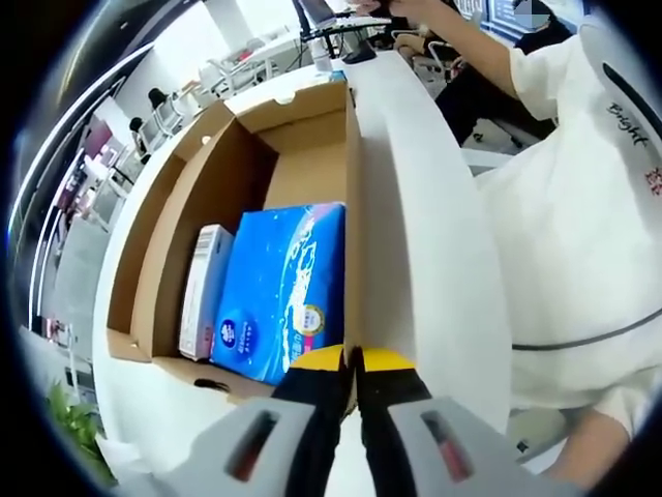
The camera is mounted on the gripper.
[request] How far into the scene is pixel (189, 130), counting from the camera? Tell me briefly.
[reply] Somewhere near 9.3 inches.
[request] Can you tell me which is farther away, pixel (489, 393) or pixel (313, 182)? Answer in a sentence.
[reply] It would be pixel (313, 182).
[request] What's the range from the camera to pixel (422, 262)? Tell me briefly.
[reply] About 7.4 inches from the camera.
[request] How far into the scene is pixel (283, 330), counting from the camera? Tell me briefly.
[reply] Around 5.2 inches.
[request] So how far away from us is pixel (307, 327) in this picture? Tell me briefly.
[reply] 5.1 inches.
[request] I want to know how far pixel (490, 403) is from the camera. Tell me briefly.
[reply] Estimated at 4.8 inches.
